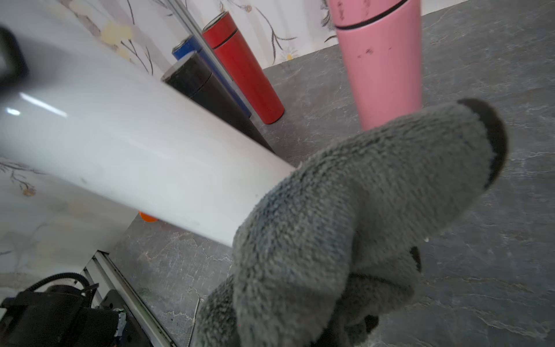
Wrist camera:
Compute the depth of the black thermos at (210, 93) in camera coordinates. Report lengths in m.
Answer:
It's roughly 0.264 m from the lens.
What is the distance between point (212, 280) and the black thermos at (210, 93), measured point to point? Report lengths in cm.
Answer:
Looks like 27.6 cm.
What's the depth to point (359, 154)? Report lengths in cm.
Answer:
5.9 cm from the camera.
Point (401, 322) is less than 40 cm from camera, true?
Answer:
yes
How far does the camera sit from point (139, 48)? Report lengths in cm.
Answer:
61.7 cm or so.
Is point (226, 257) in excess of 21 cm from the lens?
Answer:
yes
